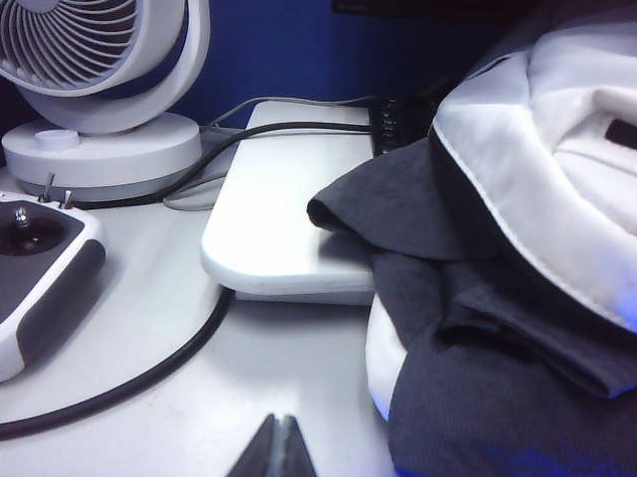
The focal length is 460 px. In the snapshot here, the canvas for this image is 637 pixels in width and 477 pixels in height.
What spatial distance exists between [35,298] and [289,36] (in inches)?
21.38

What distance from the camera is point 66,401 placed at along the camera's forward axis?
0.902 ft

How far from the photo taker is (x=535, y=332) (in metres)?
0.168

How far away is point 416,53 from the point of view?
2.216ft

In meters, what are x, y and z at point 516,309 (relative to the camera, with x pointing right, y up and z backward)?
(0.079, -0.028, -0.182)

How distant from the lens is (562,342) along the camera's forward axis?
0.534 feet

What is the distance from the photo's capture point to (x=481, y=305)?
7.37 inches

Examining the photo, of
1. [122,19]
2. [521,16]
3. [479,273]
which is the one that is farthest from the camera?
[521,16]

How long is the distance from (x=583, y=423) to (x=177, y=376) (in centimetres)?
22.9

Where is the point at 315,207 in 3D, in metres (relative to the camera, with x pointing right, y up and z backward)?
(-0.002, 0.020, -0.291)

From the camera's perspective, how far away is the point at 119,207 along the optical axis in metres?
0.493

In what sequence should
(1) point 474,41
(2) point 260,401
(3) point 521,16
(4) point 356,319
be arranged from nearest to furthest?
(2) point 260,401, (4) point 356,319, (3) point 521,16, (1) point 474,41

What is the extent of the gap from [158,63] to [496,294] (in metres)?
0.453

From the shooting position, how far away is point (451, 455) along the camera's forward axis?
0.165 meters

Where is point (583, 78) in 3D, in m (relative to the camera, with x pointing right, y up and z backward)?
(0.128, 0.077, -0.220)

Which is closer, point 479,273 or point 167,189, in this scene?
point 479,273

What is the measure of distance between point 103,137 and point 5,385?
329 millimetres

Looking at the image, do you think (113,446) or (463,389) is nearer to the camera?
(463,389)

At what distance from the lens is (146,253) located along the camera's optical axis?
41.6cm

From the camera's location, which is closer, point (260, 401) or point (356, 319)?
point (260, 401)

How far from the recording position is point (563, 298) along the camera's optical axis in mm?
167

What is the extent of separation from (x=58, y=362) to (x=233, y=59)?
554 mm

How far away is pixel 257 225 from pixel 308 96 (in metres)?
0.435
